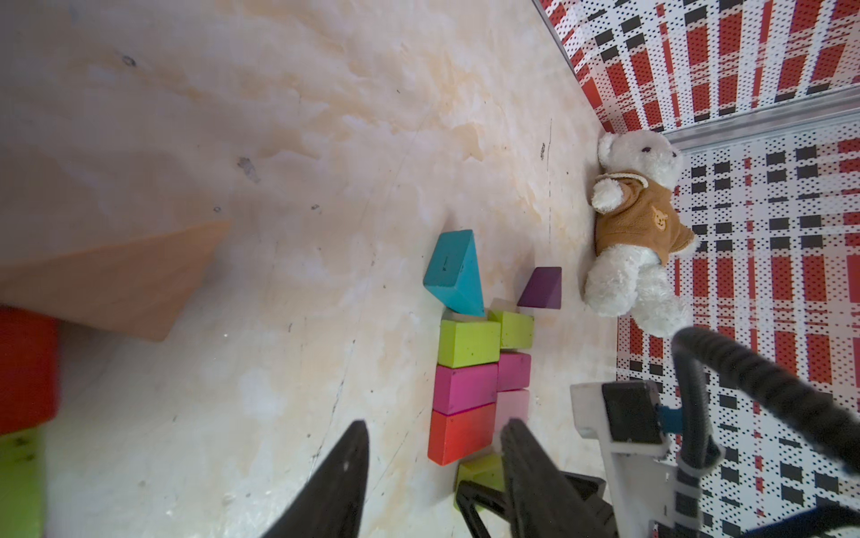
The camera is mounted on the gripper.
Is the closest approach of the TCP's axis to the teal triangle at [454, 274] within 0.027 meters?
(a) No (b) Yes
b
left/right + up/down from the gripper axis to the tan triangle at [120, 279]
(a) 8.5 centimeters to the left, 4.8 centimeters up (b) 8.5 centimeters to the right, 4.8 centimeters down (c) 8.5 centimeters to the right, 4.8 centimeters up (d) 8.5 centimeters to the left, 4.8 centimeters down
a
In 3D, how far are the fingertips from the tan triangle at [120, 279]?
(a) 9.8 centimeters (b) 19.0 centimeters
a
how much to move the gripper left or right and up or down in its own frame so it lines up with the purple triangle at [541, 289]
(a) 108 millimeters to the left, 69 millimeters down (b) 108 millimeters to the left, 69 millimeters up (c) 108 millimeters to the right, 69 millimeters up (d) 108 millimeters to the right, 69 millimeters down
d
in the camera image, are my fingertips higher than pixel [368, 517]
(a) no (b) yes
b
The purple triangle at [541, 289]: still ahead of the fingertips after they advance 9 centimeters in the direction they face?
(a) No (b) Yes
b
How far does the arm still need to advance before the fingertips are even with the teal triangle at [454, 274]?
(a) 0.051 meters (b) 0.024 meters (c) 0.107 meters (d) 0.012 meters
c
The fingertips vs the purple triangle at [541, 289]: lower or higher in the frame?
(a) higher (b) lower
b
